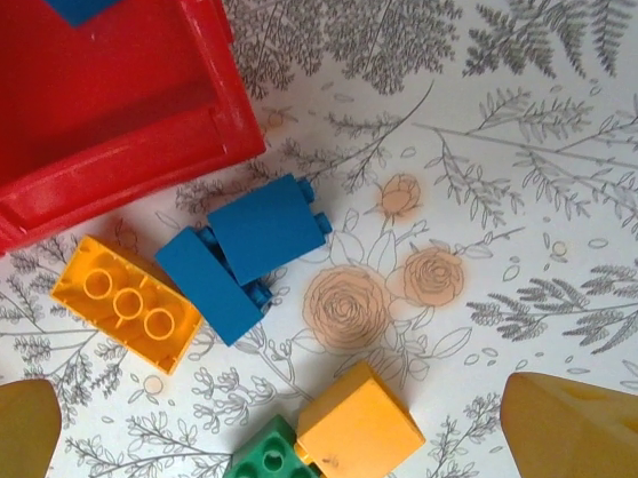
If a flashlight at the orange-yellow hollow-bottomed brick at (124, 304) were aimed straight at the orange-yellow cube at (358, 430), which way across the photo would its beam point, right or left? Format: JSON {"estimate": "right"}
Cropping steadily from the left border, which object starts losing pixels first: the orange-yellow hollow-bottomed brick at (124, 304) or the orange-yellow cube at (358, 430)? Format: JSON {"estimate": "the orange-yellow hollow-bottomed brick"}
